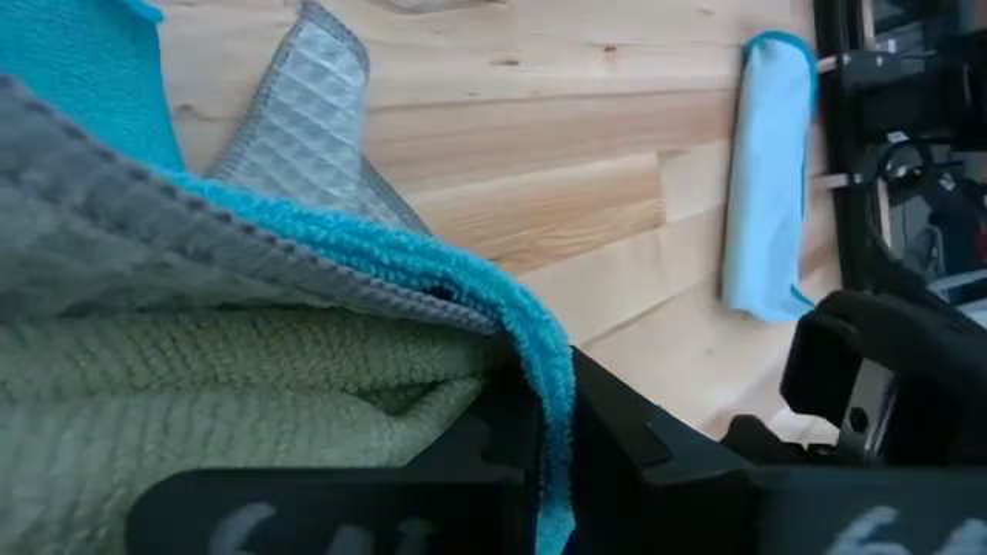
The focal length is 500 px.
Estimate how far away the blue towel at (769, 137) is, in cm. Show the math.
Actual size ≈ 21.0 cm
Endpoints: (766, 319), (772, 31)
Size in pixels = √((772 - 766)² + (319 - 31)²) = 288 px
Depth = focal length · actual size / size in pixels = 500 · 21.0 / 288 = 36.5 cm
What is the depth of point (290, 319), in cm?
8.5
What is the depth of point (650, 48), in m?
0.290
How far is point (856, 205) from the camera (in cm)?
47.8
